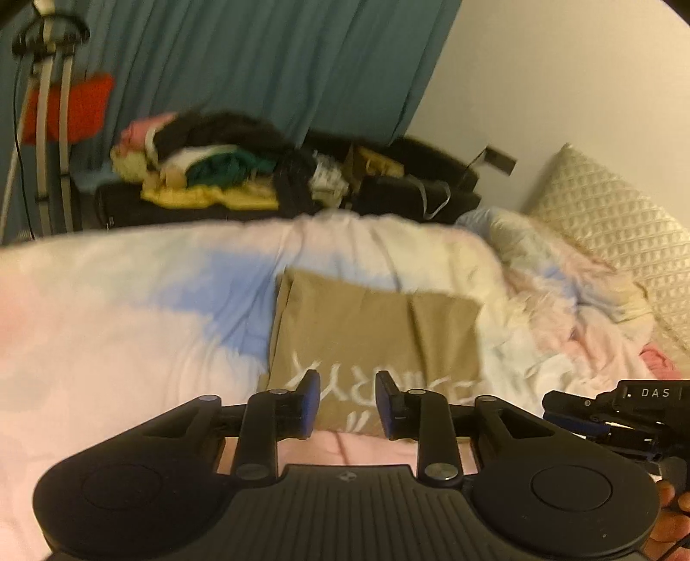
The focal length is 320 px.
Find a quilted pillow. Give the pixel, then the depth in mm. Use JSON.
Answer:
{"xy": [612, 242], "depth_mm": 886}

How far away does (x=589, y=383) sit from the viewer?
436mm

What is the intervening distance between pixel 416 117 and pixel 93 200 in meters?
1.72

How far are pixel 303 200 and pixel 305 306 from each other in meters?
0.78

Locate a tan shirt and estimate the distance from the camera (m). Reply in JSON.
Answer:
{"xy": [371, 327], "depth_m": 0.348}

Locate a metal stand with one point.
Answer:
[42, 129]

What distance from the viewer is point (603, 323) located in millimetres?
575

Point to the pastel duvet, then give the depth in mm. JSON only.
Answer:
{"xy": [130, 323], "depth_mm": 291}

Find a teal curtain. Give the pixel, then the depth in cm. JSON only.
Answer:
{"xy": [258, 64], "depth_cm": 107.7}

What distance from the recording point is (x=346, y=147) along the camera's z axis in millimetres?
1498

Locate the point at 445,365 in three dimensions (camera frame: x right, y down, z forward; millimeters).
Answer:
(106, 73, 340)

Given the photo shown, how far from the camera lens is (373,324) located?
351mm

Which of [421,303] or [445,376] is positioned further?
[421,303]

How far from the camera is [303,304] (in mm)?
352

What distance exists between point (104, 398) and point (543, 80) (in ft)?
5.80

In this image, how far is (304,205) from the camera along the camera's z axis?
103.9cm

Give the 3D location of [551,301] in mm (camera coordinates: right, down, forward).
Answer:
(444, 5, 608)

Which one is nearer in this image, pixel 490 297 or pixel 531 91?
pixel 490 297

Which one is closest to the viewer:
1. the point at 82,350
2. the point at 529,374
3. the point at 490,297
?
the point at 82,350

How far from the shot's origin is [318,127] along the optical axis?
1.46 metres

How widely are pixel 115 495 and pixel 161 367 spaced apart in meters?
0.27

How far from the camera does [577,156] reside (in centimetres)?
94.5
